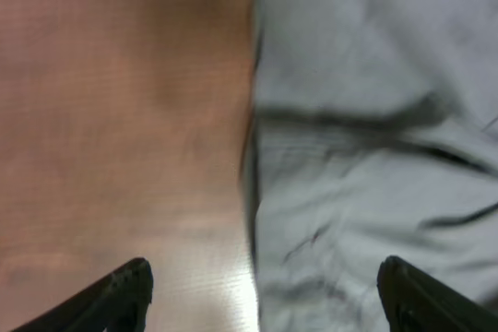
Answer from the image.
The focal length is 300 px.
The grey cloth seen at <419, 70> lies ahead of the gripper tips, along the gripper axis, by 19.6 centimeters.
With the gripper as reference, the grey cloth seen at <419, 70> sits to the right.
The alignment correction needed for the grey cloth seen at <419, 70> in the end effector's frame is 13.1 centimeters to the right and 3.4 centimeters up.
